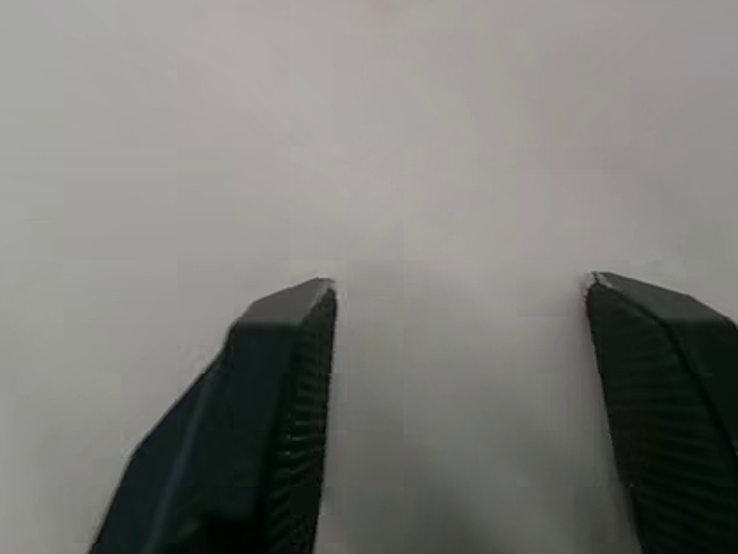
Q1. Which is at less depth: the surface at (583, 275) or the surface at (653, 383)?
A1. surface at (653, 383)

Q2. quick q: the surface at (722, 505) farther from cam than the surface at (524, 392)? Reply YES or NO.
A2. NO

Q3. How far does the surface at (138, 510) lie from the point of view of this shot, in centimetres? No need to be exact.
A3. 6

Q4. Could you estimate how far the surface at (719, 494) is from the camera, in centimetres? No need to be exact.
A4. 6

Q5. Please tell me the depth of the surface at (395, 533) as seen from the camera. Answer in centimetres. No need to be exact.
A5. 9

